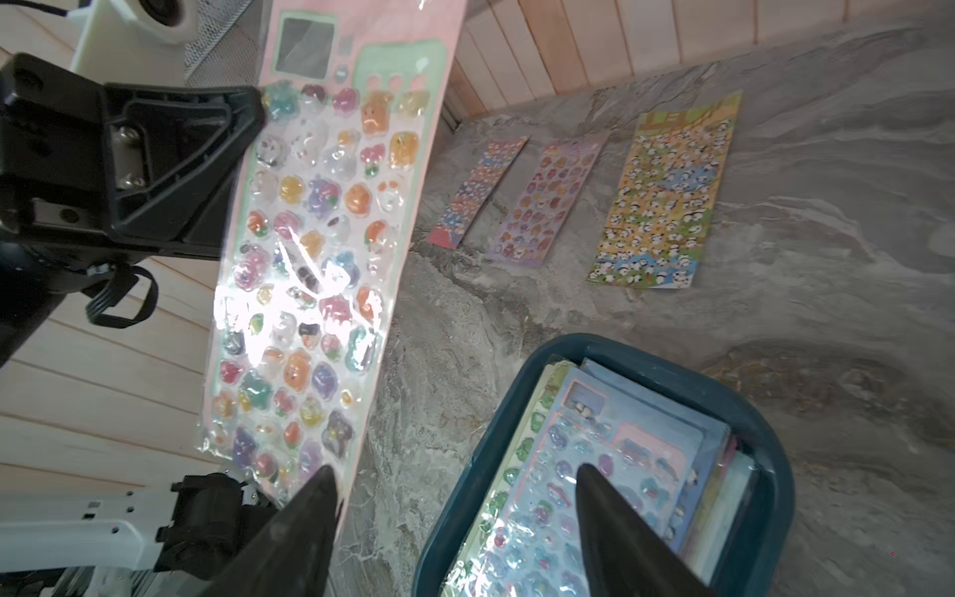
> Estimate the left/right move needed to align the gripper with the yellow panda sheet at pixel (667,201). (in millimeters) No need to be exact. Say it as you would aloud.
Right by two hundred twelve millimetres
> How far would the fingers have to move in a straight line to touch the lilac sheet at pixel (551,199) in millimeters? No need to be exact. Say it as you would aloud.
Four hundred eighteen millimetres
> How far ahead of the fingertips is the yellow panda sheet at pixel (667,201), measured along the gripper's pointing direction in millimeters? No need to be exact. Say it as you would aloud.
Two hundred eighty-six millimetres
